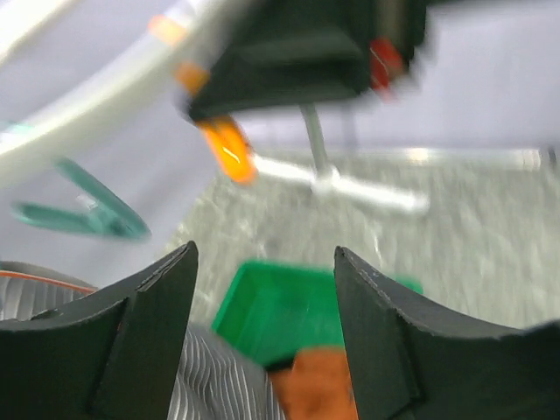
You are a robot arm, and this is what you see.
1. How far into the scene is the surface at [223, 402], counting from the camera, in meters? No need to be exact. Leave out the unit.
0.30
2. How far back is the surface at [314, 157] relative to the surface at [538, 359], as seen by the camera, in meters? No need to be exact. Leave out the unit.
0.56
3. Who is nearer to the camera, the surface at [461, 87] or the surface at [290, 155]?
surface at [461, 87]
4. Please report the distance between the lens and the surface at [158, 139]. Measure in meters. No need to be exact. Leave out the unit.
0.63
